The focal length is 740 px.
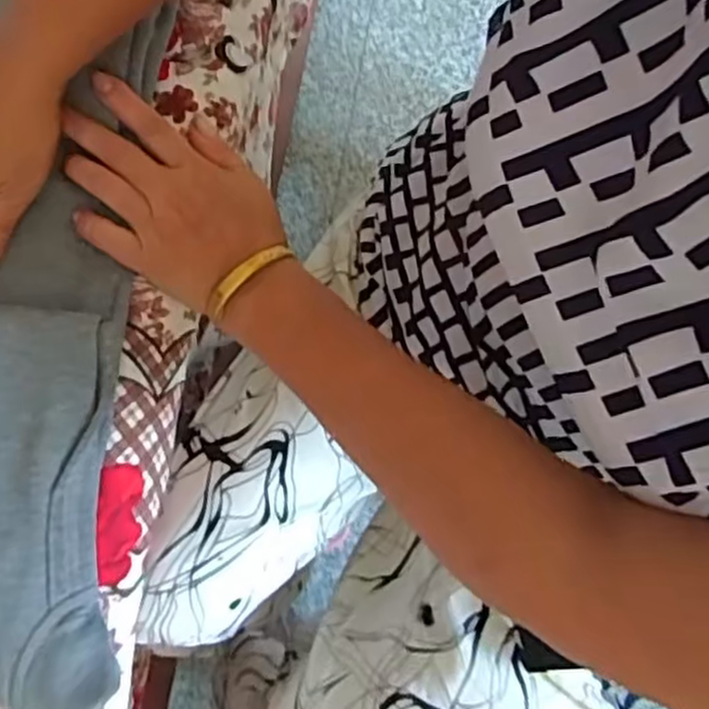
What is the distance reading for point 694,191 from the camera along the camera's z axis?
0.22 metres

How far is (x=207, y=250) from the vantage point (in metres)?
0.40

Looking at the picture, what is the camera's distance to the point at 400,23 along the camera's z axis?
0.93 metres

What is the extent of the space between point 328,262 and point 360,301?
46mm

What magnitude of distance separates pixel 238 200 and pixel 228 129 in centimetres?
6.0

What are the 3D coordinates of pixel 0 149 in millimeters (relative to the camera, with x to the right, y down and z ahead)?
(-187, -109, 359)

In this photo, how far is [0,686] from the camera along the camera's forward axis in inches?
14.03

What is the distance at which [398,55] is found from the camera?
3.045 ft

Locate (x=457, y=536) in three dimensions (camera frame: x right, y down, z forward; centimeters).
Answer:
(3.7, 6.5, 30.6)

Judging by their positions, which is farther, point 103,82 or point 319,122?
point 319,122

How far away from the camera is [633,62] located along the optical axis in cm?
23.3

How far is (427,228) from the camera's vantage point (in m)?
0.45

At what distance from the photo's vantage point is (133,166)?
0.39 m

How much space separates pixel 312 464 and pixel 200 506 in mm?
70

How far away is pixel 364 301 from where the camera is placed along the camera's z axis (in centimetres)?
46.1

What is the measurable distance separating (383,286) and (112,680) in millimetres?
246

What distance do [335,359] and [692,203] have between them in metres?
0.18

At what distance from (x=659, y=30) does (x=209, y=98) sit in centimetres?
27.3

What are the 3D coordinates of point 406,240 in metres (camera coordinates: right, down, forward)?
(0.031, -0.074, 0.454)
